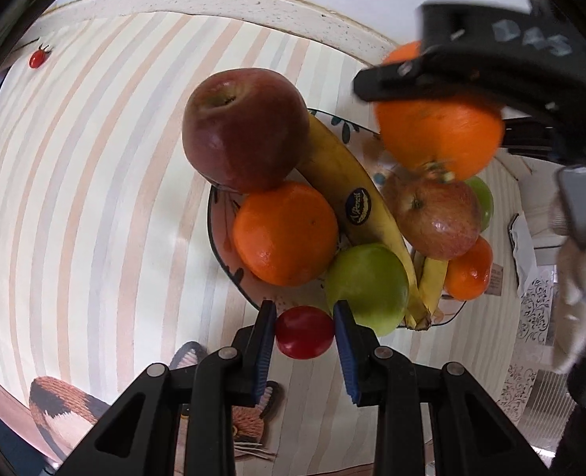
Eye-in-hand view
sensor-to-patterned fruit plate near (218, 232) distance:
5.5 inches
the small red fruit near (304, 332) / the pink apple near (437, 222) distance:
4.1 inches
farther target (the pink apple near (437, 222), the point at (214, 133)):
the pink apple near (437, 222)
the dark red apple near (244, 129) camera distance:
3.5 inches
